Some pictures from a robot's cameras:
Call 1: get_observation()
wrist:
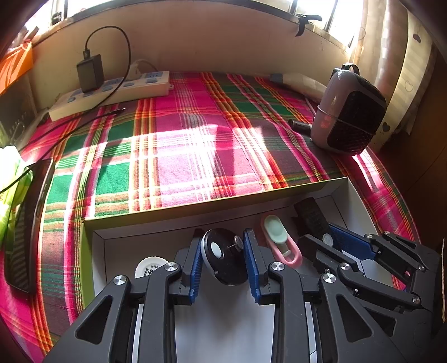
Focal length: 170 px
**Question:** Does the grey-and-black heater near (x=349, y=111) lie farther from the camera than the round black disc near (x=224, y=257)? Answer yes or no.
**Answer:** yes

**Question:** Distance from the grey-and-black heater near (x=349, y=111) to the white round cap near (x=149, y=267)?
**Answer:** 0.270 m

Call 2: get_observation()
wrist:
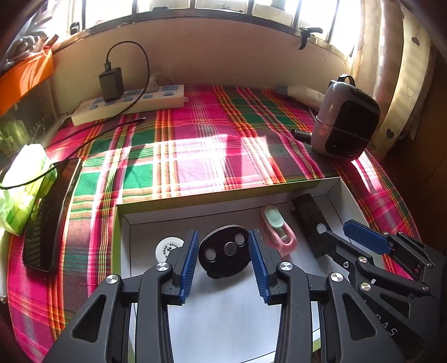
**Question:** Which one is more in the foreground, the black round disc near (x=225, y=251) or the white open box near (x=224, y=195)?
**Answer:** the black round disc

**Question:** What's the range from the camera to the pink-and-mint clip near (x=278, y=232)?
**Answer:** 0.145 m

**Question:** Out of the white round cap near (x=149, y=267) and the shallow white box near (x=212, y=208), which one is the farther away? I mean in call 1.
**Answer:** the shallow white box

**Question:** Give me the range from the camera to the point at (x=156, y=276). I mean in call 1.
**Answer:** 0.069 m

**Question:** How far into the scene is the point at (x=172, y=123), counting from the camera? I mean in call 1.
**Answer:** 0.205 m

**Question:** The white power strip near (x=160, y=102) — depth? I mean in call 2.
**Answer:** 0.278 m

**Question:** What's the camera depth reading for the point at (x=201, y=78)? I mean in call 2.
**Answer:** 0.378 m

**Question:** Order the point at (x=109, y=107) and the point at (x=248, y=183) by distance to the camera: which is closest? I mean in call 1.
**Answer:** the point at (x=248, y=183)

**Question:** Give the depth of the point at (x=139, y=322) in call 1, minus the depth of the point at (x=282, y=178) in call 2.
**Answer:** -0.129 m

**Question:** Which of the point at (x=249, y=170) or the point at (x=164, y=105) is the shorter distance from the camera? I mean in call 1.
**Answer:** the point at (x=249, y=170)

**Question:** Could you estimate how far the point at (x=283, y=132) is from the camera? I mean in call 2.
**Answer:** 0.287 m

